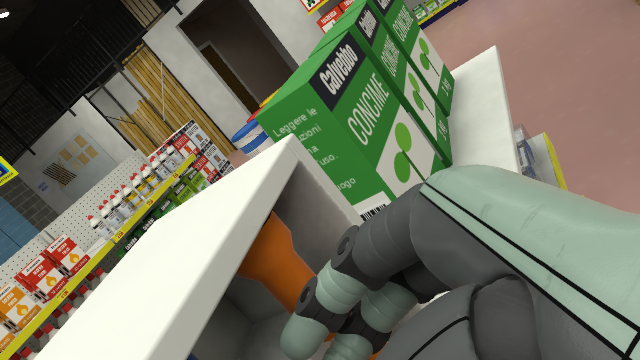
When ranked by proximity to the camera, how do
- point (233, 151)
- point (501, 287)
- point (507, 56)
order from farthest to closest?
1. point (233, 151)
2. point (507, 56)
3. point (501, 287)

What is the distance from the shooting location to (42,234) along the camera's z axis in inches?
110.25

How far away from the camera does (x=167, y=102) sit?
1032.3 cm

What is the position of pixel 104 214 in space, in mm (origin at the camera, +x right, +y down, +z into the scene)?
(-1236, 198, 2807)

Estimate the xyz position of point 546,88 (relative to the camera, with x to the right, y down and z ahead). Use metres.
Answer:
(1.593, -0.644, 3.443)

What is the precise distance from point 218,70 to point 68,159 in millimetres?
4316

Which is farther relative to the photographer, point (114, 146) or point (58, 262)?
point (114, 146)

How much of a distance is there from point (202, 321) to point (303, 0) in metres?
8.28

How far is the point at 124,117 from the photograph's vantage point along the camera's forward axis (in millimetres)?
11269

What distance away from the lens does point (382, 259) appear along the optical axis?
0.579 feet

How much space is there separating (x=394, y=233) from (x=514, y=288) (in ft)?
0.25

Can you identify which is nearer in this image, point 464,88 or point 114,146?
point 464,88

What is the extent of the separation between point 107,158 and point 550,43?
10.07 meters

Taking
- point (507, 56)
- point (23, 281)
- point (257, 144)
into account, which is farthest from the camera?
point (507, 56)

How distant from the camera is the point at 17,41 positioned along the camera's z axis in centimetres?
1330.7

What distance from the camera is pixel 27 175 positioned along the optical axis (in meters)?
12.39

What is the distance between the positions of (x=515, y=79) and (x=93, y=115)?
958.6cm

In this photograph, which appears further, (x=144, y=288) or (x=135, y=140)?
(x=135, y=140)

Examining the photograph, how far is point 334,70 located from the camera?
479mm

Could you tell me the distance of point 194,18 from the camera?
10.85 meters

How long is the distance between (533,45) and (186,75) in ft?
23.53

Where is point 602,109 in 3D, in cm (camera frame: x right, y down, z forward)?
(161.1, -40.2, 279.1)

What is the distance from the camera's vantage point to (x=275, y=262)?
0.887ft
